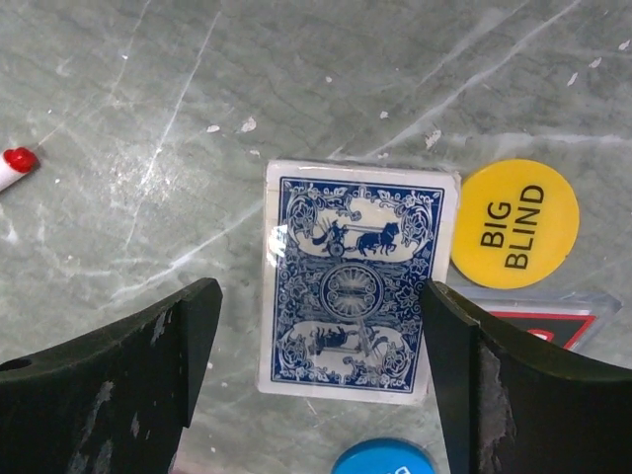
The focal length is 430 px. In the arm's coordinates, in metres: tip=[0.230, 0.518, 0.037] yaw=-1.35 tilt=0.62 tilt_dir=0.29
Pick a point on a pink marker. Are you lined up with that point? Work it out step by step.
Pink marker: at (13, 163)
Where the gripper would land if lowered straight down: (321, 285)
Error right in the image ≈ -0.112 m
Error up in the image ≈ 0.041 m
Image right, in the arm's axes = (cos(yaw), sin(yaw)) = (cos(-1.35), sin(-1.35)) = (0.219, -0.976)
Image up, in the arm's axes = (-sin(yaw), cos(yaw)) = (0.976, 0.219)
Move = error right × image right + error up × image up = -0.112 × (0.219, -0.976) + 0.041 × (0.976, 0.219) = (0.015, 0.118) m
Goal = tip + move = (0.230, 0.518) + (0.015, 0.118) = (0.245, 0.636) m
Distance to move = √(0.015² + 0.118²) = 0.119 m
Lined up (within 0.02 m)? 0.119 ≥ 0.02, so no
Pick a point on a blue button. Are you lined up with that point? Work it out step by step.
Blue button: at (379, 456)
Where the gripper would land if lowered straight down: (321, 285)
Error right in the image ≈ 0.024 m
Error up in the image ≈ -0.088 m
Image right, in the arm's axes = (cos(yaw), sin(yaw)) = (cos(-1.35), sin(-1.35)) = (0.219, -0.976)
Image up, in the arm's axes = (-sin(yaw), cos(yaw)) = (0.976, 0.219)
Move = error right × image right + error up × image up = 0.024 × (0.219, -0.976) + (-0.088) × (0.976, 0.219) = (-0.081, -0.043) m
Goal = tip + move = (0.230, 0.518) + (-0.081, -0.043) = (0.149, 0.475) m
Distance to move = √((-0.081)² + (-0.043)²) = 0.092 m
Lined up (within 0.02 m)? 0.092 ≥ 0.02, so no
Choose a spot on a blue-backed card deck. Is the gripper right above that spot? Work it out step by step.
Blue-backed card deck: at (358, 221)
Where the gripper would land if lowered straight down: (321, 285)
Error right in the image ≈ 0.013 m
Error up in the image ≈ 0.023 m
Image right, in the arm's axes = (cos(yaw), sin(yaw)) = (cos(-1.35), sin(-1.35)) = (0.219, -0.976)
Image up, in the arm's axes = (-sin(yaw), cos(yaw)) = (0.976, 0.219)
Move = error right × image right + error up × image up = 0.013 × (0.219, -0.976) + 0.023 × (0.976, 0.219) = (0.025, -0.008) m
Goal = tip + move = (0.230, 0.518) + (0.025, -0.008) = (0.255, 0.510) m
Distance to move = √(0.025² + (-0.008)²) = 0.026 m
Lined up (within 0.02 m)? 0.026 ≥ 0.02, so no
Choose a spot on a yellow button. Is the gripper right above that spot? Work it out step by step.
Yellow button: at (515, 231)
Where the gripper would land if lowered straight down: (321, 285)
Error right in the image ≈ 0.072 m
Error up in the image ≈ 0.017 m
Image right, in the arm's axes = (cos(yaw), sin(yaw)) = (cos(-1.35), sin(-1.35)) = (0.219, -0.976)
Image up, in the arm's axes = (-sin(yaw), cos(yaw)) = (0.976, 0.219)
Move = error right × image right + error up × image up = 0.072 × (0.219, -0.976) + 0.017 × (0.976, 0.219) = (0.032, -0.067) m
Goal = tip + move = (0.230, 0.518) + (0.032, -0.067) = (0.262, 0.451) m
Distance to move = √(0.032² + (-0.067)²) = 0.074 m
Lined up (within 0.02 m)? 0.074 ≥ 0.02, so no
